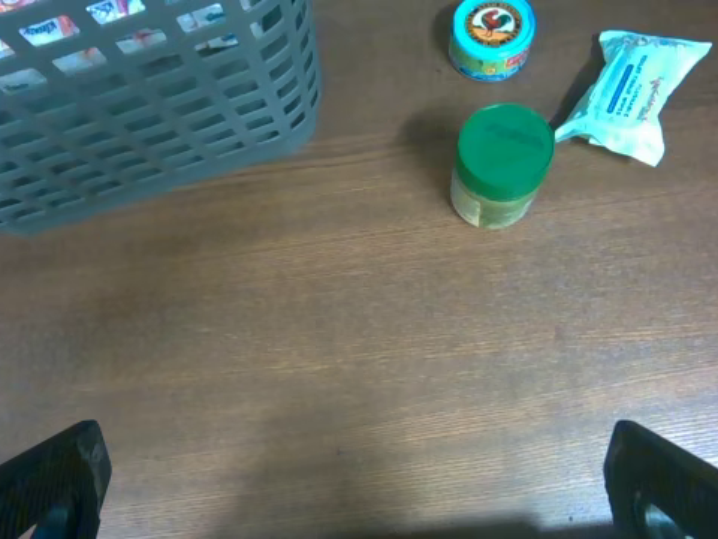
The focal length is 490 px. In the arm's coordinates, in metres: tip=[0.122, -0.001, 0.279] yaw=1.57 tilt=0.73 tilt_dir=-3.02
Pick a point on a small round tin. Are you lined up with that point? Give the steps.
Small round tin: at (494, 24)
Going straight down, the gripper lands at: (401, 425)
Offset right in the picture: about 0.090 m
Offset up in the picture: about 0.338 m
Picture right, in the arm's axes = (cos(yaw), sin(yaw)) = (cos(1.57), sin(1.57)) = (0.001, 1.000)
Picture up, in the arm's axes = (-sin(yaw), cos(yaw)) = (-1.000, 0.001)
Move = offset right * picture right + offset up * picture up = 0.090 * (0.001, 1.000) + 0.338 * (-1.000, 0.001) = (-0.338, 0.090) m
Target = tip + move = (0.122, -0.001) + (-0.338, 0.090) = (-0.216, 0.089) m
Distance to move = sqrt((-0.338)^2 + 0.090^2) = 0.350 m
Lined up (within 0.02 m)? 0.350 >= 0.02, so no
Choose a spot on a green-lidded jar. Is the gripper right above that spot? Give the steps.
Green-lidded jar: at (504, 147)
Going straight down, the gripper lands at: (401, 425)
Offset right in the picture: about 0.078 m
Offset up in the picture: about 0.186 m
Picture right, in the arm's axes = (cos(yaw), sin(yaw)) = (cos(1.57), sin(1.57)) = (0.001, 1.000)
Picture up, in the arm's axes = (-sin(yaw), cos(yaw)) = (-1.000, 0.001)
Move = offset right * picture right + offset up * picture up = 0.078 * (0.001, 1.000) + 0.186 * (-1.000, 0.001) = (-0.186, 0.078) m
Target = tip + move = (0.122, -0.001) + (-0.186, 0.078) = (-0.064, 0.077) m
Distance to move = sqrt((-0.186)^2 + 0.078^2) = 0.202 m
Lined up (within 0.02 m)? 0.202 >= 0.02, so no
